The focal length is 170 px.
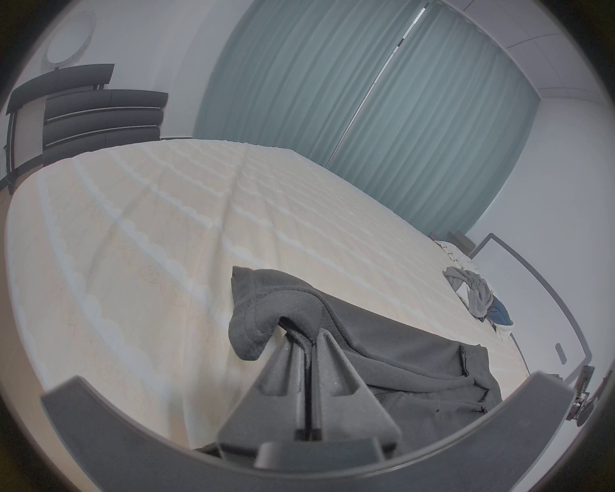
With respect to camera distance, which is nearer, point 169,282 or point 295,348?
point 295,348

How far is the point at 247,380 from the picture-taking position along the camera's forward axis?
92mm

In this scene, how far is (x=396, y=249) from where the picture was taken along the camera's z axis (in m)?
0.477

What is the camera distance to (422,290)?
34.8 centimetres

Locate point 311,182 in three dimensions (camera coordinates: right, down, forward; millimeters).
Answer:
(17, -242, 599)

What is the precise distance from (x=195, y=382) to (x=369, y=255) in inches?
13.48

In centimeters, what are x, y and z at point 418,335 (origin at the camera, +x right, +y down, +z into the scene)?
(16.3, 13.0, 19.8)

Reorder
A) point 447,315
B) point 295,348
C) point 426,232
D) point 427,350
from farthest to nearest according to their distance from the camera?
point 426,232 > point 447,315 > point 427,350 > point 295,348

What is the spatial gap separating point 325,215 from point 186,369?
37.3cm

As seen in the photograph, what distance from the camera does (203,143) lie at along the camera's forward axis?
0.415m

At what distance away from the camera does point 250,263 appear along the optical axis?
0.176 meters

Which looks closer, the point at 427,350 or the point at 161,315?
the point at 161,315

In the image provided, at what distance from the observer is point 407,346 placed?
0.174 metres

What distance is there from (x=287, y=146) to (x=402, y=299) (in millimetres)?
1587

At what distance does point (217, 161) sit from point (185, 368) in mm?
413

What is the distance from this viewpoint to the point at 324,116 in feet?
4.018

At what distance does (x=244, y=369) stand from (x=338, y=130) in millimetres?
1641

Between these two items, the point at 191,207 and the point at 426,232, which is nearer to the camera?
the point at 191,207

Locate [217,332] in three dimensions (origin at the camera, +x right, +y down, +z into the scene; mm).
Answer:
(-67, 65, 108)

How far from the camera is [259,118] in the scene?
1324mm

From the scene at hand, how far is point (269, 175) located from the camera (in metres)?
0.436

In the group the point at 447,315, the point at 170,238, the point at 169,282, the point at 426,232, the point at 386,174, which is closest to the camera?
the point at 169,282

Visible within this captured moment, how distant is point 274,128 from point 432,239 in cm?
195.4
